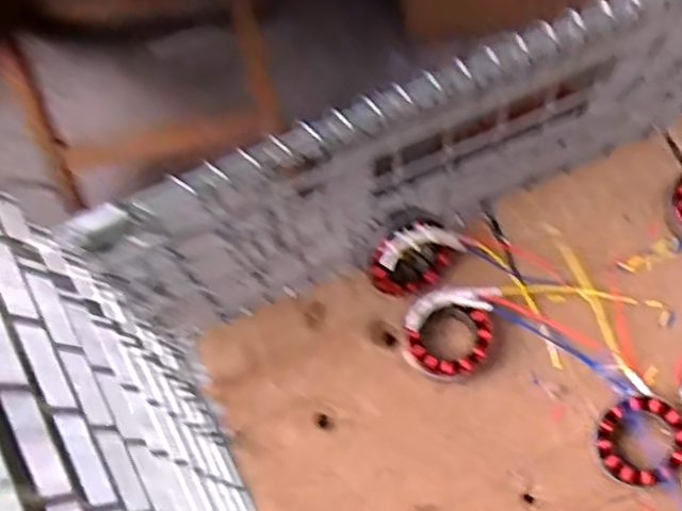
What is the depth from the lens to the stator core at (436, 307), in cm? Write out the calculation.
Edges: (403, 334), (494, 335)
True size across the line of sight ≈ 9.0 cm
Apparent size = √((494 − 403)² + (335 − 334)²) = 91 px
Focal length ≈ 770 px
Depth = focal length × true size ÷ apparent size = 770 × 9.0 ÷ 91 = 76.2 cm
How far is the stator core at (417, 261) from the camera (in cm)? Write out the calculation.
Edges: (443, 224), (382, 293)
True size across the line of sight ≈ 8.9 cm
Apparent size = √((443 − 382)² + (293 − 224)²) = 92 px
Depth = focal length × true size ÷ apparent size = 770 × 8.9 ÷ 92 = 74.5 cm
